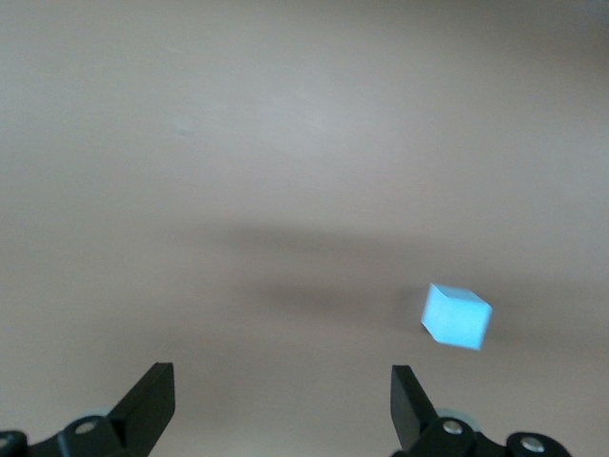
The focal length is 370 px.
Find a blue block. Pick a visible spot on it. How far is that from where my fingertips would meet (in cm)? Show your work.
Where the fingertips would meet: pixel (284, 372), depth ≈ 16.4 cm
Blue block: pixel (455, 314), depth ≈ 47.2 cm
Forward = object depth - fingertip depth = 47.2 - 16.4 = 30.8 cm
Right of the fingertips ≈ 20.0 cm
Down from the fingertips ≈ 4.3 cm
Total distance = sqrt(forward^2 + right^2 + down^2) = sqrt(30.8^2 + 20.0^2 + 4.3^2) = 37.0 cm
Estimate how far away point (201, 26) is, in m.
0.464
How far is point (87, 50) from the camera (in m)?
0.468
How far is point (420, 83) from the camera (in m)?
0.479
